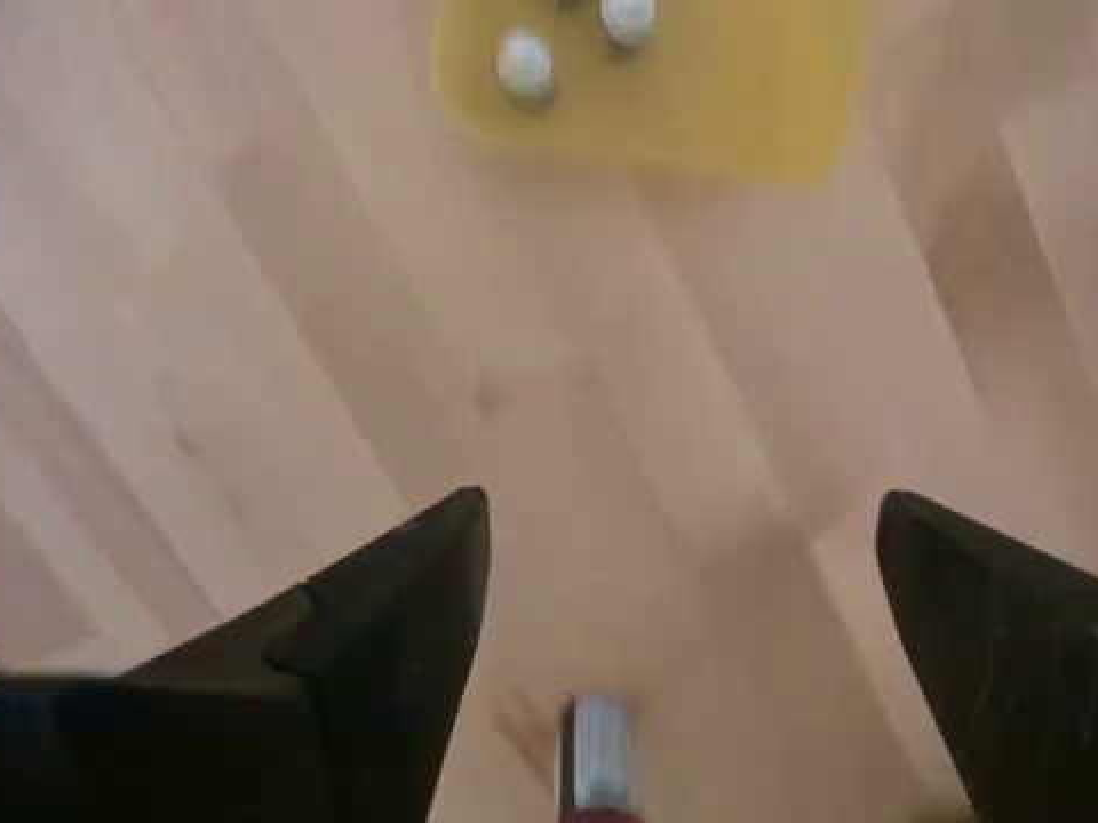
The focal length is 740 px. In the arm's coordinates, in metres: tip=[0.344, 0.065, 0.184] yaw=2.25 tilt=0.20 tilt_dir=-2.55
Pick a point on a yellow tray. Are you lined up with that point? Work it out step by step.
Yellow tray: at (726, 104)
Spot straight below the gripper: (647, 381)
Offset right in the image ≈ 0.029 m
Offset up in the image ≈ 0.106 m
Image right, in the arm's axes = (cos(yaw), sin(yaw)) = (cos(2.25), sin(2.25)) = (-0.628, 0.778)
Image up, in the arm's axes = (-sin(yaw), cos(yaw)) = (-0.778, -0.628)
Move = offset right × image right + offset up × image up = 0.029 × (-0.628, 0.778) + 0.106 × (-0.778, -0.628) = (-0.101, -0.044) m
Goal = tip + move = (0.344, 0.065) + (-0.101, -0.044) = (0.243, 0.021) m
Distance to move = √((-0.101)² + (-0.044)²) = 0.110 m
Lined up (within 0.02 m)? 0.110 ≥ 0.02, so no
